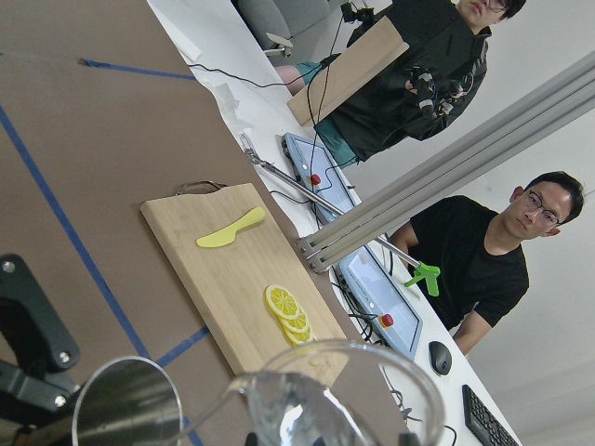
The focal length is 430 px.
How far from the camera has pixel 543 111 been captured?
567mm

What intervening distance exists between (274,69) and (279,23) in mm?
1033

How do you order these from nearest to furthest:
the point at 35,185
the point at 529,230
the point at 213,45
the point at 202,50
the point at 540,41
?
1. the point at 35,185
2. the point at 202,50
3. the point at 213,45
4. the point at 529,230
5. the point at 540,41

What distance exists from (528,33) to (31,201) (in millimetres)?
2458

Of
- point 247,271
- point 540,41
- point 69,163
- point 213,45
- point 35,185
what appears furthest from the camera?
point 540,41

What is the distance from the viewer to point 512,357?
2.568m

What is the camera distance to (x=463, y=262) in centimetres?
157.3

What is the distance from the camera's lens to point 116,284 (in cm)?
45.0

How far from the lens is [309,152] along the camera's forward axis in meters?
1.239

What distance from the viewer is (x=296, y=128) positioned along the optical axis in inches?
52.84

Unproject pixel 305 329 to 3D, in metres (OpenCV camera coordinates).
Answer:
(0.009, 0.152, 0.604)

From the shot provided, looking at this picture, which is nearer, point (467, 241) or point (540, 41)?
point (467, 241)

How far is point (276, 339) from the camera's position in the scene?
0.568 meters

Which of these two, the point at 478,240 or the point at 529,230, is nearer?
the point at 529,230

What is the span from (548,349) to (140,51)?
2.652 metres

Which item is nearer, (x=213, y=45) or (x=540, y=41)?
(x=213, y=45)

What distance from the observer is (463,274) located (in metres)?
1.577

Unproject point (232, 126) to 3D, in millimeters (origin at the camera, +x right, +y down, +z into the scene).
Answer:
(-146, -211, 956)

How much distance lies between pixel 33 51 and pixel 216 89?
0.454m

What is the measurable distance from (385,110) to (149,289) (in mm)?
1285

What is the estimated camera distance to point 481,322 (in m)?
1.543

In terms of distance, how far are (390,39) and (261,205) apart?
2.565 feet

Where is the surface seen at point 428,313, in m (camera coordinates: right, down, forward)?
(0.412, 0.293, 1.368)
